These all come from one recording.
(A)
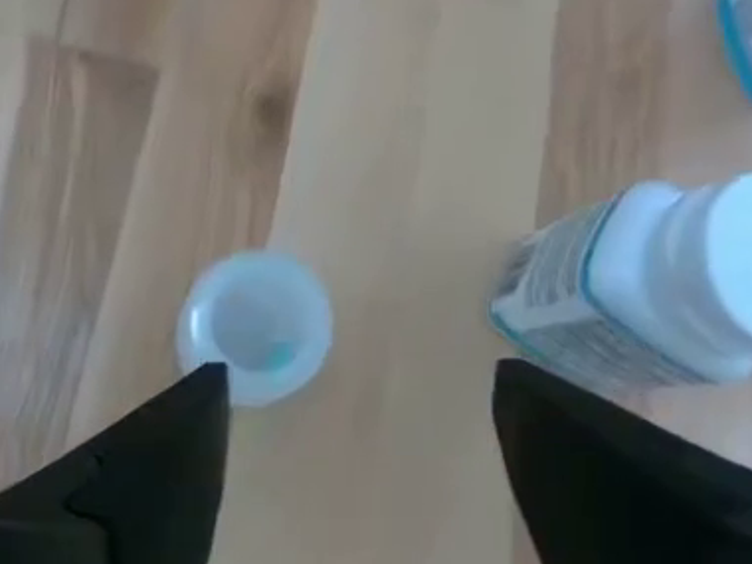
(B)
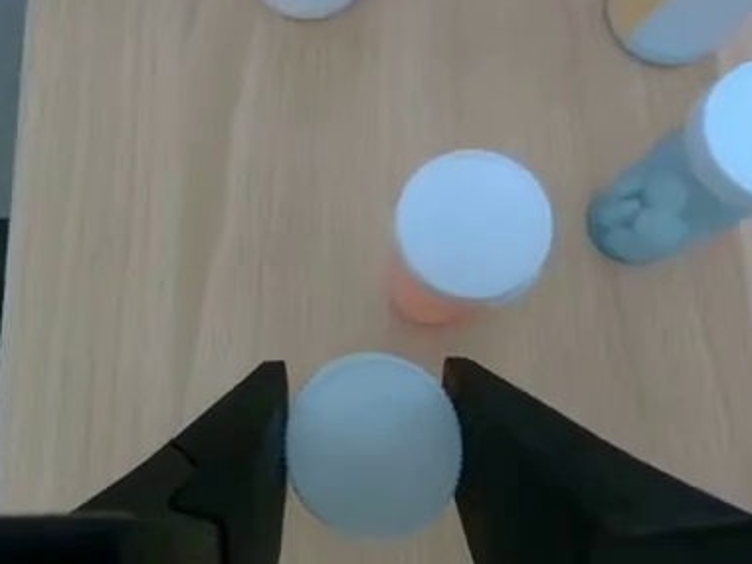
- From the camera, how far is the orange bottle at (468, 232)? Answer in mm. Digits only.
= 106
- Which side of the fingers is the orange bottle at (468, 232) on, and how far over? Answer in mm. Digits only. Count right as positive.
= +17
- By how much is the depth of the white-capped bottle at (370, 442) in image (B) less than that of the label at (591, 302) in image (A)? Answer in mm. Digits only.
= 69
